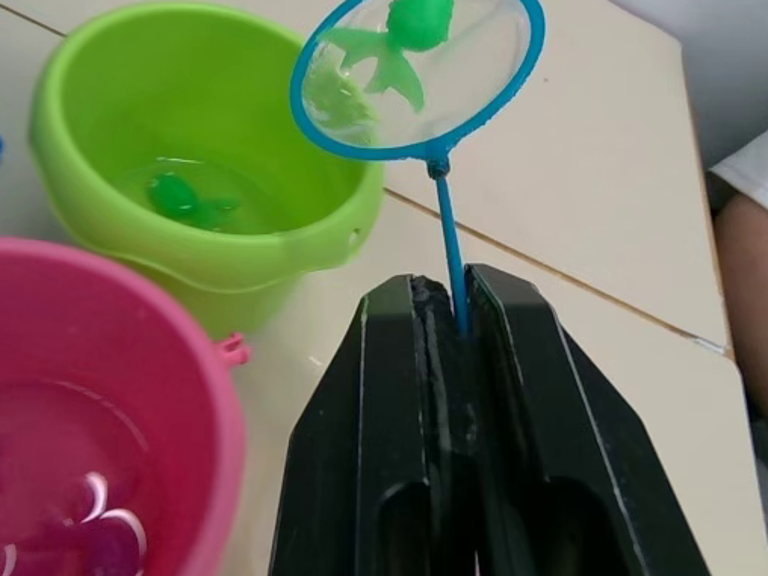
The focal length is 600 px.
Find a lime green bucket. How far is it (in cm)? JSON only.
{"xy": [203, 167], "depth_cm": 26.1}
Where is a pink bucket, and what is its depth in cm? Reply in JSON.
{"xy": [52, 484], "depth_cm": 17.7}
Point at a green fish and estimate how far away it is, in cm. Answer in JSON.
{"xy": [401, 37], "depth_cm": 17.8}
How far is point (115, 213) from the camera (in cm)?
16.3
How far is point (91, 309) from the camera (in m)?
0.162
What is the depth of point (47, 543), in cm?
17.0
